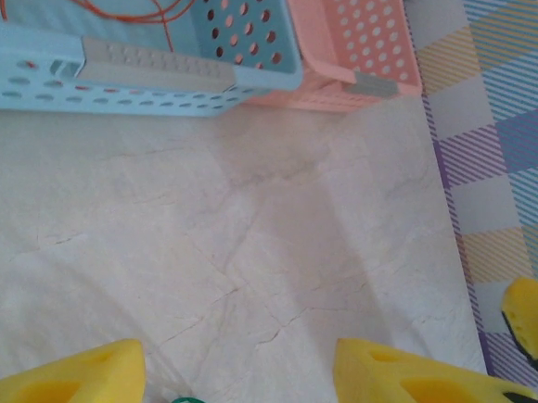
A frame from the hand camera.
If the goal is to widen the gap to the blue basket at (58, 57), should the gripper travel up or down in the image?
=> Down.
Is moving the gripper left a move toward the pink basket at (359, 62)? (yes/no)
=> No.
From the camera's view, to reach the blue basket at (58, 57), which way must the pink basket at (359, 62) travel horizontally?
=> Left.
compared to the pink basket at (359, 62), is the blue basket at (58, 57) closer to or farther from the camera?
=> Closer.
